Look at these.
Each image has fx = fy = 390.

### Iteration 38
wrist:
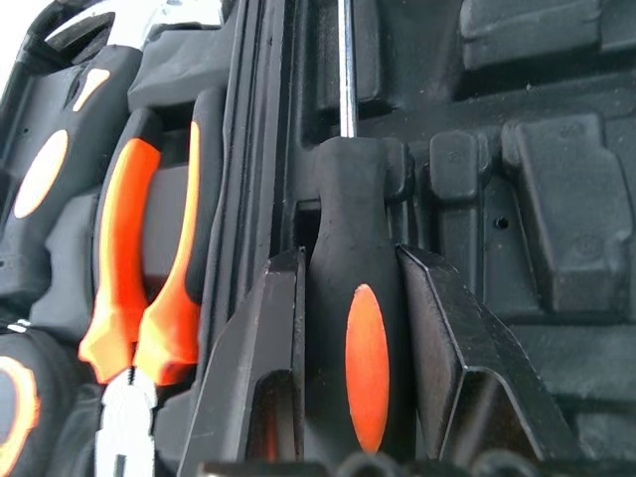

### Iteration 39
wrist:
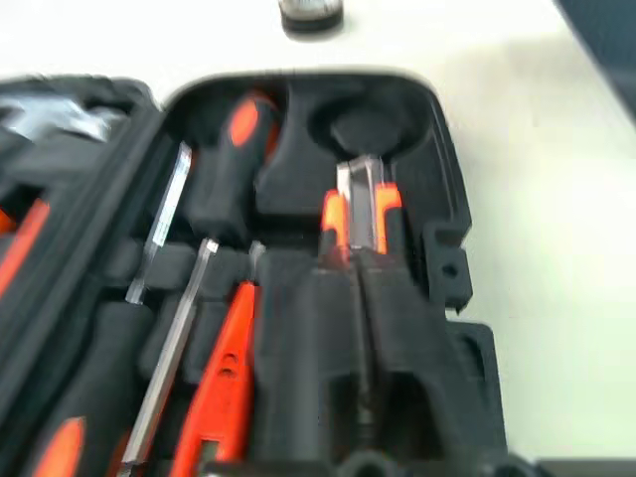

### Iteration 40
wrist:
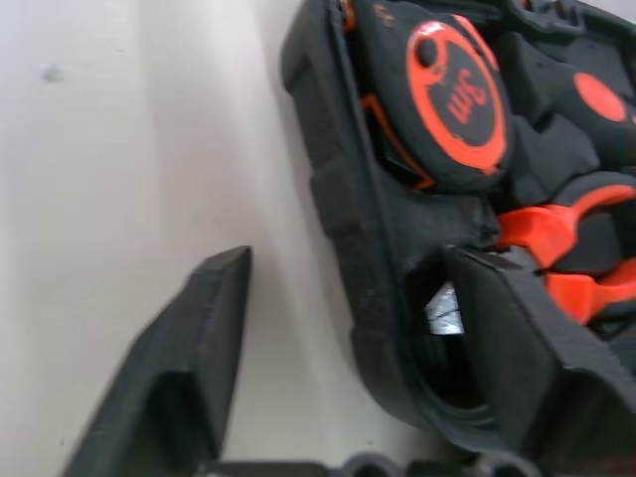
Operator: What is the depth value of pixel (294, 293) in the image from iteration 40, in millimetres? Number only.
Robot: 111
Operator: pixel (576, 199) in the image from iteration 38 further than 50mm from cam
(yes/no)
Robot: yes
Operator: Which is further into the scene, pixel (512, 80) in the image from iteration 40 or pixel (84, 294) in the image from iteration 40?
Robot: pixel (512, 80) in the image from iteration 40
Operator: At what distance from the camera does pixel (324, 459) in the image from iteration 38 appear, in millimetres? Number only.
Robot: 70
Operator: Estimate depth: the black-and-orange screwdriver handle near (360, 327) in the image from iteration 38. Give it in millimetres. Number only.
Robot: 75
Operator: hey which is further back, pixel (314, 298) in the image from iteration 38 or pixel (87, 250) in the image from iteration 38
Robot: pixel (87, 250) in the image from iteration 38
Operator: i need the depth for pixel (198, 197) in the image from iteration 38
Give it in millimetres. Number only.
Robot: 125
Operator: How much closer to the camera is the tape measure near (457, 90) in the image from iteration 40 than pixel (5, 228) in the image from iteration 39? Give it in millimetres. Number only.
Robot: 57
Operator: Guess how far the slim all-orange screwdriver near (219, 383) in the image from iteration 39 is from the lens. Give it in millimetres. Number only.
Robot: 115
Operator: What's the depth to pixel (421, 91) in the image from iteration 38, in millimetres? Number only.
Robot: 123
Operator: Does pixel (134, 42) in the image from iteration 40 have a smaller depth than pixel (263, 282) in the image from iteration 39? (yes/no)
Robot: yes
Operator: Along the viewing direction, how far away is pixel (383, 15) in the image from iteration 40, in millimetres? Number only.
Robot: 105
